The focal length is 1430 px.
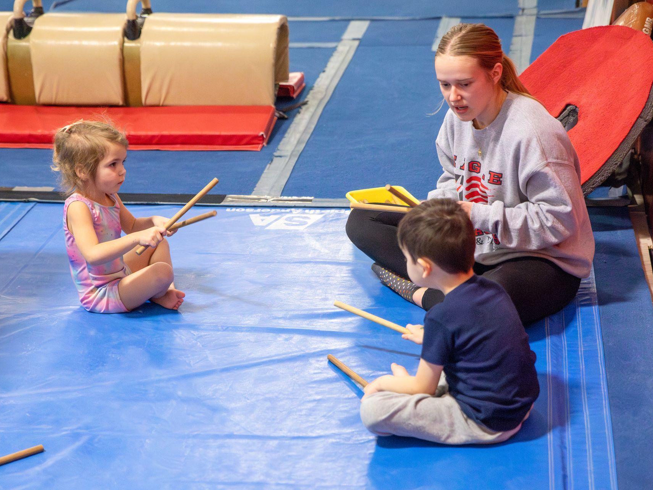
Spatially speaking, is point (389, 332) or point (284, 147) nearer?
point (389, 332)

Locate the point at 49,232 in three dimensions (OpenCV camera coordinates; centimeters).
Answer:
(-117, -5, 600)

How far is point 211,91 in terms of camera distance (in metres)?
8.40

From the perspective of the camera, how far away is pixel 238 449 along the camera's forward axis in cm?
368

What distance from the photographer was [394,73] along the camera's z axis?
32.9 feet

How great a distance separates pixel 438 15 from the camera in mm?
12715

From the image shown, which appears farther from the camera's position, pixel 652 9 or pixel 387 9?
pixel 387 9

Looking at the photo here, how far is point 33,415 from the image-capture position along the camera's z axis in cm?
396

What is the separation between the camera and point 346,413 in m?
3.90

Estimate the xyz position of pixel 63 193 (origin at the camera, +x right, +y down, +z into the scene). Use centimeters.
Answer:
(-106, -21, 573)

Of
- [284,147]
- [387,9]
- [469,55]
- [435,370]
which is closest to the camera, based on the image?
[435,370]

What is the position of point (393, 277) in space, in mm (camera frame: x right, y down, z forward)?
(237, 114, 5009)

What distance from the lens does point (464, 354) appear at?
11.1 ft

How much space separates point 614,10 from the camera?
25.4 feet

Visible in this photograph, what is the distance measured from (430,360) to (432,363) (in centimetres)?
2

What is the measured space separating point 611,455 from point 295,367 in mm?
1106

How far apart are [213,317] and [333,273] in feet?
2.12

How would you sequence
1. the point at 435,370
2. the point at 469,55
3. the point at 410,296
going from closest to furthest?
the point at 435,370
the point at 469,55
the point at 410,296

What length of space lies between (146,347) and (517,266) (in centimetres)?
119

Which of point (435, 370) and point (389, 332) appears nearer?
point (435, 370)

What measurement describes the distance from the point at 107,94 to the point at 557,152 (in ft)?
15.9

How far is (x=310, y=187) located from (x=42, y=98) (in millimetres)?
2599

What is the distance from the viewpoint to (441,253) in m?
3.29
